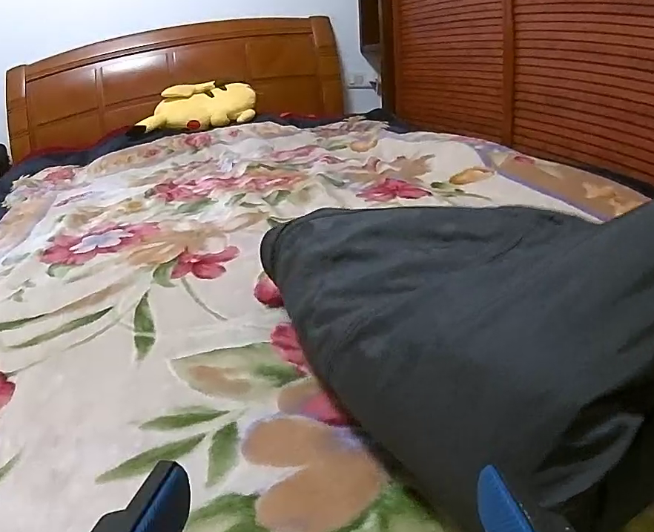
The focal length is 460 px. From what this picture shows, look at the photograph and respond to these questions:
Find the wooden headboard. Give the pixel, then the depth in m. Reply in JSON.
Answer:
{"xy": [173, 68], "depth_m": 1.647}

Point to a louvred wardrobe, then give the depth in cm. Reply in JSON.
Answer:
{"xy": [567, 1], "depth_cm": 83.5}

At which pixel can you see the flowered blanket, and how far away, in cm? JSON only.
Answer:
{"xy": [61, 329], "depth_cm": 41.8}

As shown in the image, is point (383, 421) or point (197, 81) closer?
point (383, 421)

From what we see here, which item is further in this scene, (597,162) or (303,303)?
(597,162)

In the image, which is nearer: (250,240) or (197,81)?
(250,240)

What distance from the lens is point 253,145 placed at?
4.418 ft

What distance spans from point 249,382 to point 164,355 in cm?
9.1

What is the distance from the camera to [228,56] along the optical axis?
171.4 cm

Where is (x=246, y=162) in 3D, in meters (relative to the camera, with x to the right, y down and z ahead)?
(-0.203, -0.270, 1.150)

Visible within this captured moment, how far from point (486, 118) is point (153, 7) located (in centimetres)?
137.3

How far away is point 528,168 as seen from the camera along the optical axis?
79.3cm

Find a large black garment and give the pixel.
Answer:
(462, 313)

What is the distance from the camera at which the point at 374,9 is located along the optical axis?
1.78 m

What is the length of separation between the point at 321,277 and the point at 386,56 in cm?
156.4

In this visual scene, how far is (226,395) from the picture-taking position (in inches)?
12.24

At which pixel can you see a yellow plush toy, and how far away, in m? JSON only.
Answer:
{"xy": [203, 107], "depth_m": 1.555}

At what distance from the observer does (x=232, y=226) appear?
66.9 cm

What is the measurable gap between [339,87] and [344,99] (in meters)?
0.06

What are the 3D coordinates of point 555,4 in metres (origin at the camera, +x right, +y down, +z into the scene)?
(0.524, -0.652, 0.871)

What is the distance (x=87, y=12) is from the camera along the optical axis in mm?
1496

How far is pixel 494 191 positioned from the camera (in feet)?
2.44
